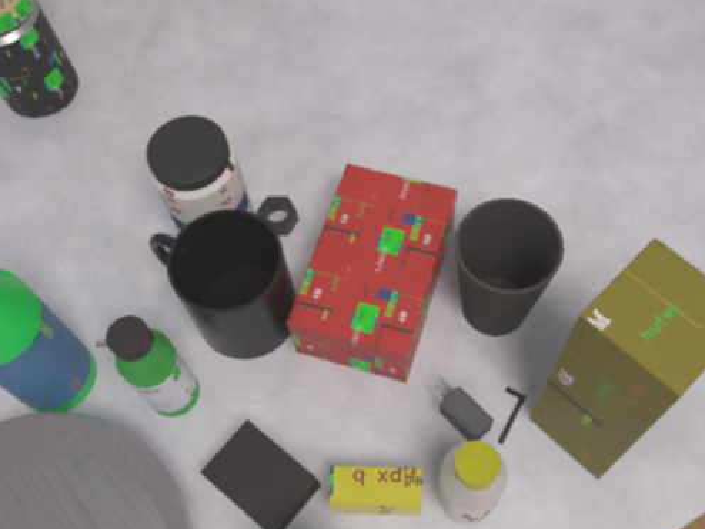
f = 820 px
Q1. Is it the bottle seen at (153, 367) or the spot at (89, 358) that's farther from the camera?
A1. spot at (89, 358)

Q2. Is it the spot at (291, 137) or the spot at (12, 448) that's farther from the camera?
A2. spot at (291, 137)

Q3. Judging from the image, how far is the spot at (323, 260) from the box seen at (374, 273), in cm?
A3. 4.3

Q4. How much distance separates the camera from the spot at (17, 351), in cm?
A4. 57.6

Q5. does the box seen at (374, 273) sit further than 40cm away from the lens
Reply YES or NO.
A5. YES

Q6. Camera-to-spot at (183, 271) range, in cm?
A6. 66.1

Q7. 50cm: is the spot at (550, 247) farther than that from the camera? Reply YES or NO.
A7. YES

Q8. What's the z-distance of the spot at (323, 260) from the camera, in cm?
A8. 65.7

